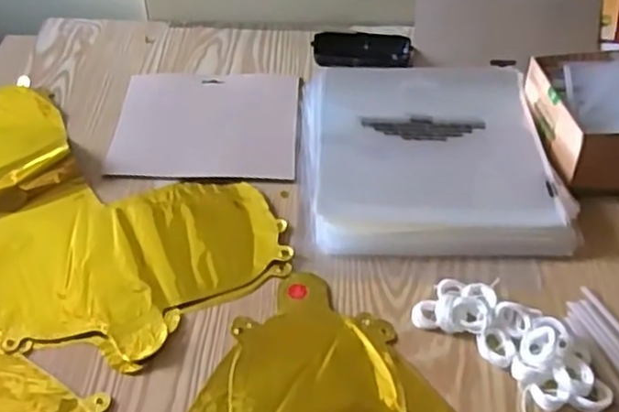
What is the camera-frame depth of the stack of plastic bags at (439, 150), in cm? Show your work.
Edge pixels: (306, 199), (575, 200)
Physical size across the view ≈ 25.6 cm
Apparent size = √((575 − 306)² + (200 − 199)²) = 269 px
Focal length ≈ 680 px
Depth = focal length × physical size / apparent size = 680 × 25.6 / 269 = 64.7 cm
